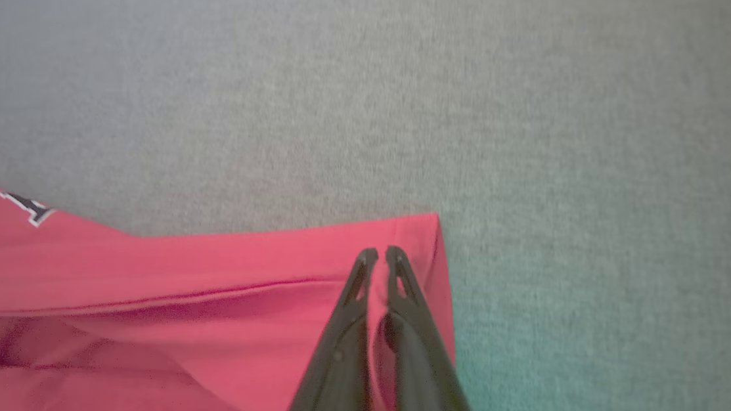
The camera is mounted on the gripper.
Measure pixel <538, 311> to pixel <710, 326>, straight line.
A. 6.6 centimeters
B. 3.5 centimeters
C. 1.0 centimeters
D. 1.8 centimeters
A
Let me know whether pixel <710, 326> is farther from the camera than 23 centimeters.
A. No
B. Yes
A
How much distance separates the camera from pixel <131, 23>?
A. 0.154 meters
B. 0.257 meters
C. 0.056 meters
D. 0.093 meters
B
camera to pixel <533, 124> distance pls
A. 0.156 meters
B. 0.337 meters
A
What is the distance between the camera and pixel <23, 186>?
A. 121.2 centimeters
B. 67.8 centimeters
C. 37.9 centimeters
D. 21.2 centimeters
D
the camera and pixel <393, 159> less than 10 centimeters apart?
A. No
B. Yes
A
